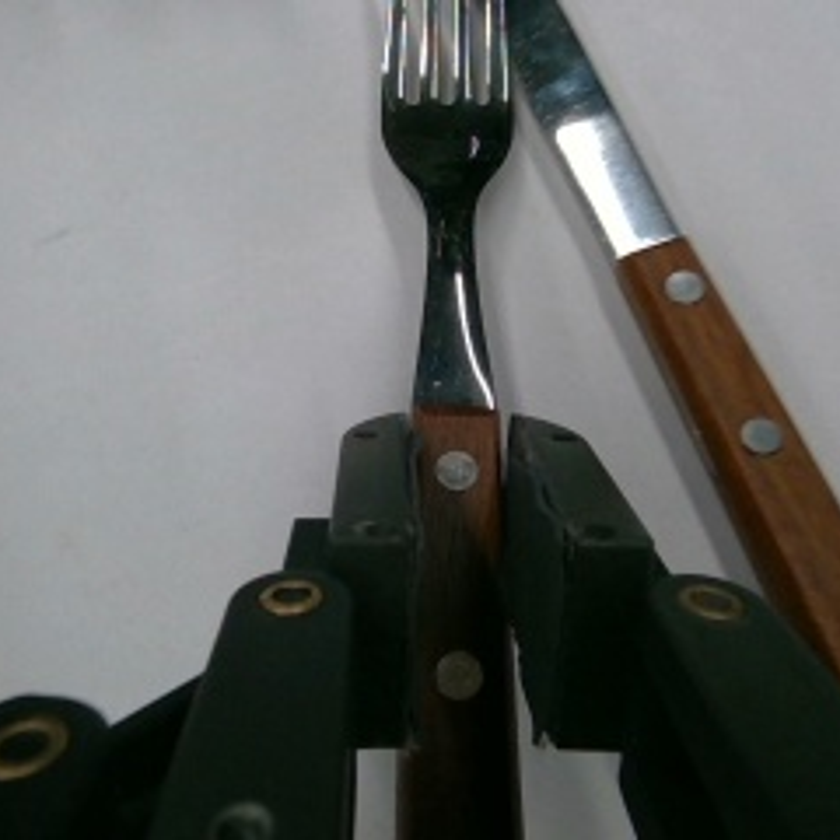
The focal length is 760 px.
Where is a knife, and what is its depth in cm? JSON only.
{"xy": [831, 600], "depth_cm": 10.9}
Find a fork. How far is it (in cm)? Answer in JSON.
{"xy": [446, 82], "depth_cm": 12.8}
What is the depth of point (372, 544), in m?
0.072
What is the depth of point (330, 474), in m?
0.125
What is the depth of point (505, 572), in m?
0.089
